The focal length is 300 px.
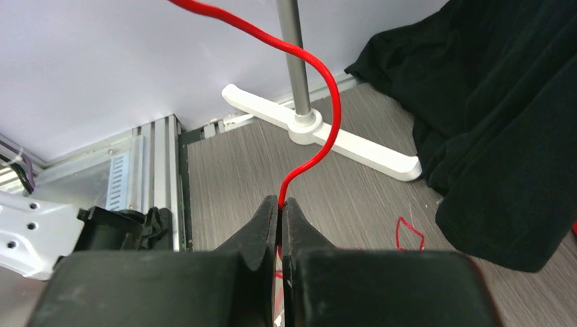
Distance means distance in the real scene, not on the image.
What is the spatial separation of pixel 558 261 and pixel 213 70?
546 mm

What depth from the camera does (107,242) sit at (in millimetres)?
292

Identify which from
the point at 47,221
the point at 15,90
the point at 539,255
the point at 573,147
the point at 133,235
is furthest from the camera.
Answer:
the point at 15,90

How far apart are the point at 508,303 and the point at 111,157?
634mm

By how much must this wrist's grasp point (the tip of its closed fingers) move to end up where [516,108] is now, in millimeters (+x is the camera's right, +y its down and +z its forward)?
(126, -49, 5)

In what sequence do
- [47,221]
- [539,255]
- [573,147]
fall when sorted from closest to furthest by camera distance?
[573,147]
[539,255]
[47,221]

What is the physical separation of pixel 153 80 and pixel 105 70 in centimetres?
7.4

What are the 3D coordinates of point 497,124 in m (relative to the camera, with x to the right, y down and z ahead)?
(0.126, -0.025, 0.173)

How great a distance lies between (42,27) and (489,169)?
55.3cm

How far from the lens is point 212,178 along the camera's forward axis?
0.477 metres

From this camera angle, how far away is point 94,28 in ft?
1.396

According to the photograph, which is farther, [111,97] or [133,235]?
[111,97]

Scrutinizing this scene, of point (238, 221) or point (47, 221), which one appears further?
point (238, 221)

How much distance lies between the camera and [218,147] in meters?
0.511

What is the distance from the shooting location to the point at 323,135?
44.7cm

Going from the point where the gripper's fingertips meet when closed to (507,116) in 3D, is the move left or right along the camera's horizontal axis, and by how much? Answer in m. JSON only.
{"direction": "right", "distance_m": 0.126}

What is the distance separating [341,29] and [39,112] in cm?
55.1

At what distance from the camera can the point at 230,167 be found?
48.0 cm

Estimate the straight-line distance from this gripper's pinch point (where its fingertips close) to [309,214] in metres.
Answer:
0.261

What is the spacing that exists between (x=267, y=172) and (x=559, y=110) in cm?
36.4

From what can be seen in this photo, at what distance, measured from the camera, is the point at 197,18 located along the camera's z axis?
1.481 feet

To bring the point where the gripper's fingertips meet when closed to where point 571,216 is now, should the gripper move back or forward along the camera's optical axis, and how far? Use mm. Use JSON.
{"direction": "forward", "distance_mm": 21}

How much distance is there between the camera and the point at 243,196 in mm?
444

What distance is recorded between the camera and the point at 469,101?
289 millimetres

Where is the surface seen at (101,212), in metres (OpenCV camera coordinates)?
(-0.185, 0.046, 0.294)

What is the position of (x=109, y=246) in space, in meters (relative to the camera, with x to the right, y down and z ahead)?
(-0.176, 0.080, 0.293)

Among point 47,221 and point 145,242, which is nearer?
point 47,221
